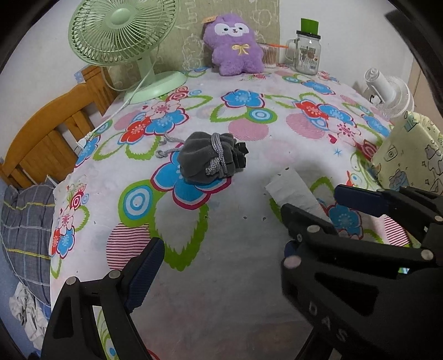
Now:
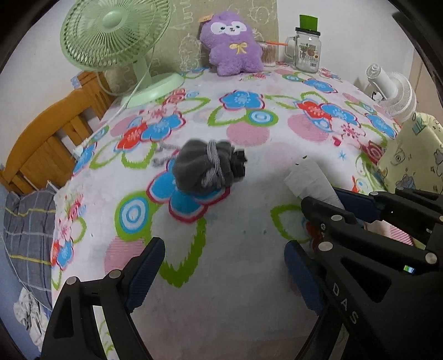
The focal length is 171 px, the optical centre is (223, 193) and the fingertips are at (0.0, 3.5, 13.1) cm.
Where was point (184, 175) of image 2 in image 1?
[189, 163]
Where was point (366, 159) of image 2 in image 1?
[361, 156]
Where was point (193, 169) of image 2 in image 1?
[198, 157]
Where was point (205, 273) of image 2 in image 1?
[207, 256]
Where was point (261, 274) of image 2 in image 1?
[260, 259]
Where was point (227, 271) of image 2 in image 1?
[228, 255]
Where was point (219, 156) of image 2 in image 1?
[222, 146]
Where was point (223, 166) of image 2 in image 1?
[226, 156]
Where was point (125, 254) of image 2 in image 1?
[128, 240]
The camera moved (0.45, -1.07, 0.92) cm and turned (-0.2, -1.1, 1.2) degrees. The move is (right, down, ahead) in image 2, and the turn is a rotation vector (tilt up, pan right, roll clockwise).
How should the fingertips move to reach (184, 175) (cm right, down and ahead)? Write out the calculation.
Same point in image 1: (189, 163)
Lens distortion: small
Without the rotation = (189, 163) rotated by (0.2, 1.1, -1.2) degrees = (192, 163)
Disparity in y = 163 - 175 = -12 px
Pixels from centre = 163 - 193 = -30 px
Depth = (focal length * move down - pixels from centre * move ahead) / disparity = (171 * (-1.07) - (-30) * 0.92) / (-12) = (-182.97 - (-27.6)) / (-12) = -155.37 / (-12) = 12.9 cm
Right of the camera = (x - centre x) * depth / focal length = (184 - 223) * 12.9 / 171 = -2.9 cm
Down from the camera = (y - centre y) * depth / focal length = (175 - 193) * 12.9 / 171 = -1.4 cm
Offset = (right, down, depth) - fingertips = (-2.9, -1.4, 12.9) - (0.0, 3.5, 13.1) = (-2.9, -4.9, -0.2) cm
Is that point where the fingertips would close? no
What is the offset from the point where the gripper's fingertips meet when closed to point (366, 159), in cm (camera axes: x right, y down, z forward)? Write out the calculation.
Same point in image 1: (361, 156)
Lens distortion: too large to triangulate
Depth by eye ~ 16.1 cm
Right of the camera ~ 18.7 cm
Down from the camera ~ -4.5 cm
Offset = (right, down, depth) - fingertips = (18.7, -4.5, 16.1) - (0.0, 3.5, 13.1) = (18.7, -8.0, 3.0) cm
Is that point where the fingertips would close? no
